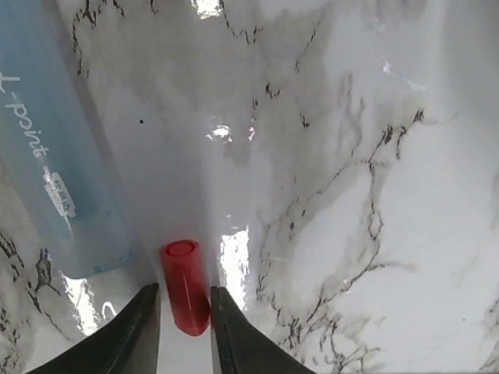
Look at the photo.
need width of the red cap @ (184, 276) -> ~0.5 in
For this image, determine the depth of the red cap @ (184, 276). -> ~5.6 in
